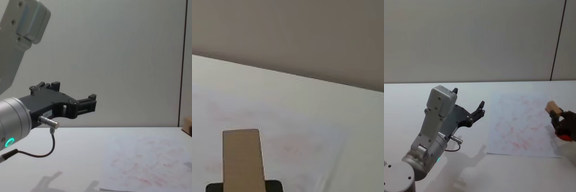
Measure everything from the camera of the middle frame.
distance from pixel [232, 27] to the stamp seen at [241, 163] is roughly 12.7 inches
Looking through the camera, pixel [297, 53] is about 18.3 inches away.
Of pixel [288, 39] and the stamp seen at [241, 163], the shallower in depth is the stamp seen at [241, 163].
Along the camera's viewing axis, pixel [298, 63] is 18.5 inches out.
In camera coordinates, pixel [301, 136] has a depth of 14.5 inches.
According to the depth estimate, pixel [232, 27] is 18.3 inches from the camera.
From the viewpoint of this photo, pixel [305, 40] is 17.8 inches away.
